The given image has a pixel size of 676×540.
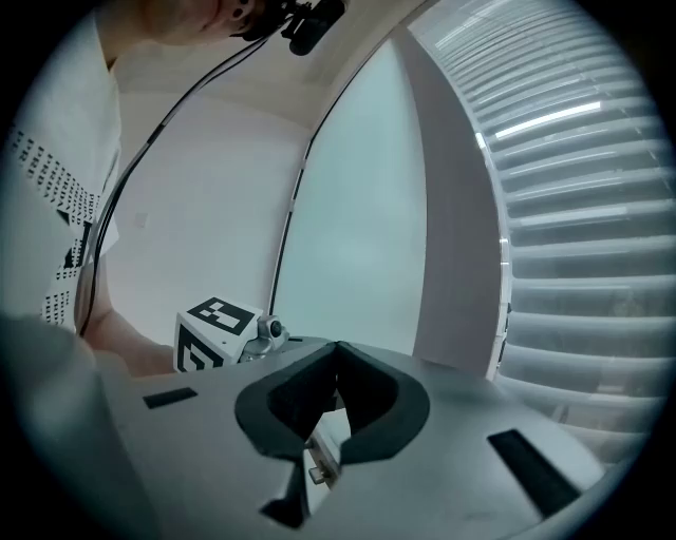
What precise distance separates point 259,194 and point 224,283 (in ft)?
1.015

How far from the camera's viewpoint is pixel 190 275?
0.406 m

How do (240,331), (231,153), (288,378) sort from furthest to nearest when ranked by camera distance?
(231,153)
(240,331)
(288,378)

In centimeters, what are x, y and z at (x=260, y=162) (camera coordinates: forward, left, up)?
(44.3, 26.1, 34.6)

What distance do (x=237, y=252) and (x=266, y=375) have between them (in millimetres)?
509

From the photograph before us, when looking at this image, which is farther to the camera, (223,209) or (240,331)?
(223,209)

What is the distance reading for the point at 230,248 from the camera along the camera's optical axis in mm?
450

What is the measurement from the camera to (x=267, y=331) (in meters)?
0.147

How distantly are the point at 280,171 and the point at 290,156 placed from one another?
68 millimetres

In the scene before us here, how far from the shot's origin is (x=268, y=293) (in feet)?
1.656

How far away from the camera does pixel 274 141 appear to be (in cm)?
44.5

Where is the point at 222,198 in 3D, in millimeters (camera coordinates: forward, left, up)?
(419, 372, 217)

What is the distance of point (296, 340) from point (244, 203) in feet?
1.549

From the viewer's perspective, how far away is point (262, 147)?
17.12 inches

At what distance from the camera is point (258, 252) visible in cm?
48.3

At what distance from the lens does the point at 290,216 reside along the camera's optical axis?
47.5cm
